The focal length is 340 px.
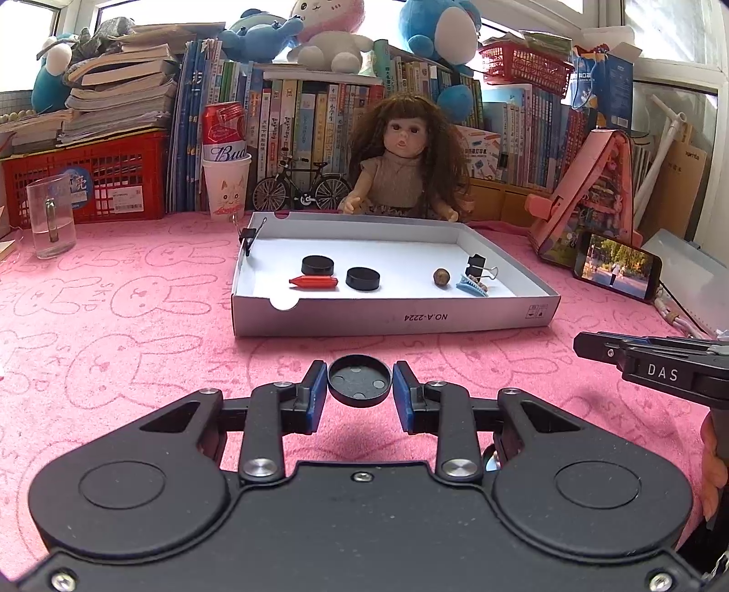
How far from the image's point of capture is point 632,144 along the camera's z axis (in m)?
0.603

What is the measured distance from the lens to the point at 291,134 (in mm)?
539

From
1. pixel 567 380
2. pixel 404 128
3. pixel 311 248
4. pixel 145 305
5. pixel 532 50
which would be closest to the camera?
pixel 567 380

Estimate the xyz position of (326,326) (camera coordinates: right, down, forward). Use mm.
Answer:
(-27, 30, 250)

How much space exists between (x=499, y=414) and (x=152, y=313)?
10.69 inches

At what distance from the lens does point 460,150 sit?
485 mm

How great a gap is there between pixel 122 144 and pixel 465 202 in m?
0.590

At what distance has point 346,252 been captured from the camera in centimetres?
41.5

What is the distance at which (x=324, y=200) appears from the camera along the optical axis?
22.49 inches

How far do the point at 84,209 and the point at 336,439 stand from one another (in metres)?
0.588

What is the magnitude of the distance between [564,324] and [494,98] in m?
0.565

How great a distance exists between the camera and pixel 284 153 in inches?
21.41

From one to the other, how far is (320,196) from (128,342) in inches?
16.63

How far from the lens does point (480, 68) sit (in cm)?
64.8

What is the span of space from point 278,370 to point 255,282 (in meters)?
0.122

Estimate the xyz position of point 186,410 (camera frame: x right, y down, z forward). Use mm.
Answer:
(-51, 36, 84)

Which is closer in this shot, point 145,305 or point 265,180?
point 145,305

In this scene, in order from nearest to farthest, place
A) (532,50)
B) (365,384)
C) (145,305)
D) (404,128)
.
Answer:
(365,384)
(145,305)
(404,128)
(532,50)

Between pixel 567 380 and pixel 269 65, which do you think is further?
pixel 269 65

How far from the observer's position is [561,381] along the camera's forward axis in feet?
0.774

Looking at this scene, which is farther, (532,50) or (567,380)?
(532,50)

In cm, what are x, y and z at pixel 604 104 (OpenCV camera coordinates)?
(59.4, -44.7, 58.3)

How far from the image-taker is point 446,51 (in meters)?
0.545
